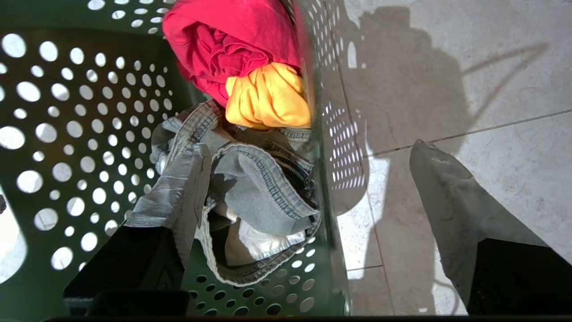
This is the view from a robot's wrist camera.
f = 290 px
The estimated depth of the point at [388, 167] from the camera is 18.8 inches.
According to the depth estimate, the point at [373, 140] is 18.6 inches from the camera.
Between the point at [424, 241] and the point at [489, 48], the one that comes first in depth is the point at [489, 48].
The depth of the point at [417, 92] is 17.6 inches.
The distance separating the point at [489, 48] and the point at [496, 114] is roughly 3.9 inches.
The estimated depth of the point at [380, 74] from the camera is 17.7 inches.
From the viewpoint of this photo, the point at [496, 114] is 17.1 inches away.
